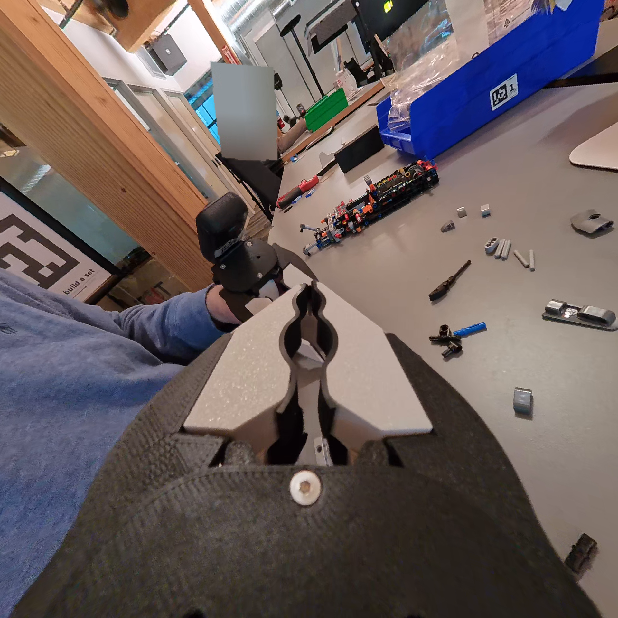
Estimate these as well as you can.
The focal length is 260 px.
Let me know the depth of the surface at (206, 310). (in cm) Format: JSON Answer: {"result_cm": 35.5}
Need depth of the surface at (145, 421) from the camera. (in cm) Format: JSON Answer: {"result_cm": 6.5}
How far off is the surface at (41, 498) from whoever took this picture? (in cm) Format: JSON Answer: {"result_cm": 17.1}
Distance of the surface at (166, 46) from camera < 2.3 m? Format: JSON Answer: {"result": false}
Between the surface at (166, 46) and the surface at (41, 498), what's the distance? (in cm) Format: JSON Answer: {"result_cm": 688.8}
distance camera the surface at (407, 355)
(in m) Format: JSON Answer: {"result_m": 0.086}
